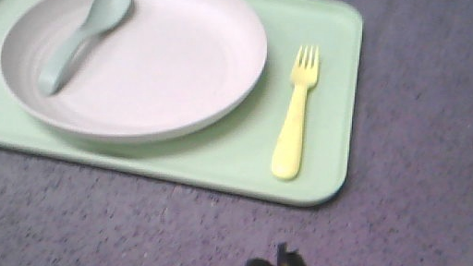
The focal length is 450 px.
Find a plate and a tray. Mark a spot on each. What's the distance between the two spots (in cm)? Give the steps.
Plate: at (182, 62), depth: about 43.2 cm
Tray: at (225, 157), depth: about 36.2 cm
Difference across the image: about 10.3 cm
Depth difference = 43.2 - 36.2 = 7.0 cm
Distance = sqrt(difference across the image^2 + depth difference^2) = sqrt(10.3^2 + 7.0^2) = 12.5 cm
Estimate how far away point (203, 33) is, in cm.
46.3
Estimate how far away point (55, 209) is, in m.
0.323
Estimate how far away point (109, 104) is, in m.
0.388
